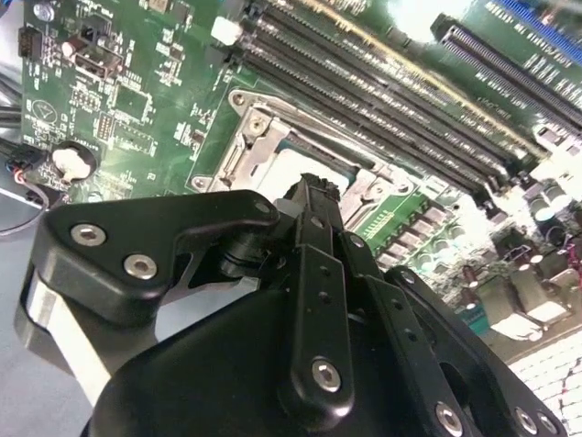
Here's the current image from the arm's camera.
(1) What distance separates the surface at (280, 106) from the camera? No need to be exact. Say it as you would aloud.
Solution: seventeen centimetres
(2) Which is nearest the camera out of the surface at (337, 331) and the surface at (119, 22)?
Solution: the surface at (337, 331)
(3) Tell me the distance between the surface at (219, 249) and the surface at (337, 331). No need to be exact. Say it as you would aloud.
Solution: five centimetres
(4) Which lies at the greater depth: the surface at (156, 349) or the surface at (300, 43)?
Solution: the surface at (300, 43)
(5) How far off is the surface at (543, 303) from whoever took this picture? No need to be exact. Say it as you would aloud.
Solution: twenty centimetres
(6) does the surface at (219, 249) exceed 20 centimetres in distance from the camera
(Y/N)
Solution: N
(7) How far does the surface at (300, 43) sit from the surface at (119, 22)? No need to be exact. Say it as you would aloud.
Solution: eight centimetres
